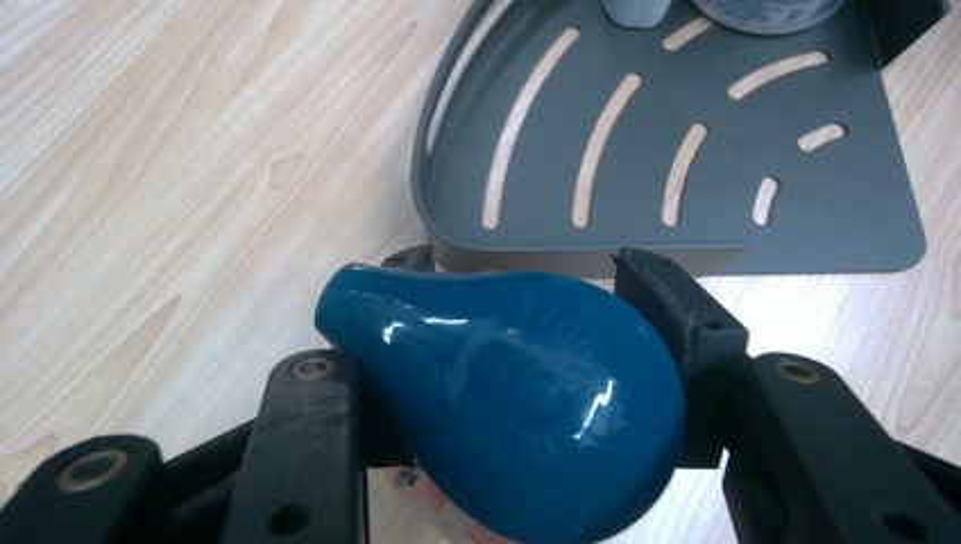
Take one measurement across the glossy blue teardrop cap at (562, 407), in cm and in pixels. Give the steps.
Physical size ≈ 4.7 cm
Edge pixels: (380, 401), (684, 412)
Size in the image = √((684 - 380)² + (412 - 401)²) = 304 px
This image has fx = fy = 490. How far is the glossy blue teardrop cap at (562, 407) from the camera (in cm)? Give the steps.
Depth = focal length · physical size / size in the image = 490 · 4.7 / 304 = 7.6 cm
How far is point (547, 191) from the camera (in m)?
0.226
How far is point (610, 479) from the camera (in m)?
0.069
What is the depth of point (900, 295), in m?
0.211
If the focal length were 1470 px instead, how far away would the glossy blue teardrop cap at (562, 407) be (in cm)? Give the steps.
Depth = focal length · physical size / size in the image = 1470 · 4.7 / 304 = 22.7 cm
